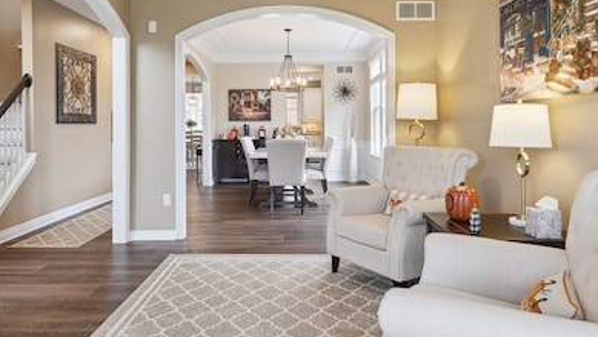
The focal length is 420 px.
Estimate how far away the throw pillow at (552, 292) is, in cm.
143.7
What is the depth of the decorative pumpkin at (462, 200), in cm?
249.2
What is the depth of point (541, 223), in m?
2.07
